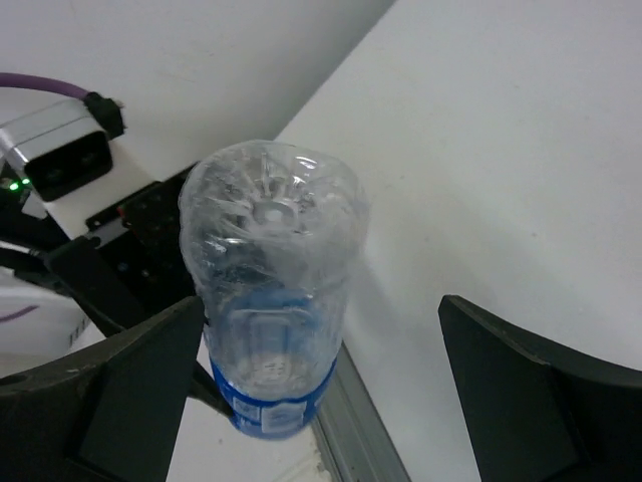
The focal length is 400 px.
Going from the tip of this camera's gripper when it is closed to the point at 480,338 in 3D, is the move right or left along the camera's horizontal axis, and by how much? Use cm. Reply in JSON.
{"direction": "right", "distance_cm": 4.6}

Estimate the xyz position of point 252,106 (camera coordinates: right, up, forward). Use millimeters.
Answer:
(-132, 246, 708)

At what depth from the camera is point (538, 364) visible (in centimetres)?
8.2

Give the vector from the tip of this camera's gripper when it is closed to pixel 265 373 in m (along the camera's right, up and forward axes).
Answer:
(-0.028, -0.040, 0.044)

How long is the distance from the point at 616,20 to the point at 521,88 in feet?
0.308

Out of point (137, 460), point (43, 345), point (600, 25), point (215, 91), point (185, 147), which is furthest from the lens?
point (43, 345)

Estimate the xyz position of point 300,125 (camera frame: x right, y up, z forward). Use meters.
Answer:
(-0.041, 0.192, 0.637)

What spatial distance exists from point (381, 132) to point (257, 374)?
39.9 cm

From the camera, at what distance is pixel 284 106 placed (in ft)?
2.384

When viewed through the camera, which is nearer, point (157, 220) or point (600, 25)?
point (157, 220)

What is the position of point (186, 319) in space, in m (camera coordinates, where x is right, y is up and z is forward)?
(-0.047, -0.025, 0.132)

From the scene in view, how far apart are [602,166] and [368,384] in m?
0.297

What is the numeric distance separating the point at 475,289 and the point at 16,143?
1.163ft

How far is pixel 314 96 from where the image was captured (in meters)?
0.639

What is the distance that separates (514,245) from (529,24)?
0.835 feet

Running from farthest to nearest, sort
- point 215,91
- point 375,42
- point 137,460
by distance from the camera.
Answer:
point 215,91, point 375,42, point 137,460

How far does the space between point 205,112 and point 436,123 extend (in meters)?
0.420

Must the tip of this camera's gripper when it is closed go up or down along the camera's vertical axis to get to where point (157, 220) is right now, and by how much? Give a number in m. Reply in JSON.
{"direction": "up", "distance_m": 0.037}

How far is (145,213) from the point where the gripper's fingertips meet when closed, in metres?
0.130

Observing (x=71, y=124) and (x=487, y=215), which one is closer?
(x=71, y=124)

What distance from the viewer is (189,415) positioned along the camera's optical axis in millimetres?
576

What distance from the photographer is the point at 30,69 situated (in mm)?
554

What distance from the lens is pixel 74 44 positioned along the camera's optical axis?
549mm

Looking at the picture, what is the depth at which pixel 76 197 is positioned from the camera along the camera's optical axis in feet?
0.712

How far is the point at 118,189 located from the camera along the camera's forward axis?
0.747ft

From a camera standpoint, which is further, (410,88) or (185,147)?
(185,147)

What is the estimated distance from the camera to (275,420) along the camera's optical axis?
19.9 cm
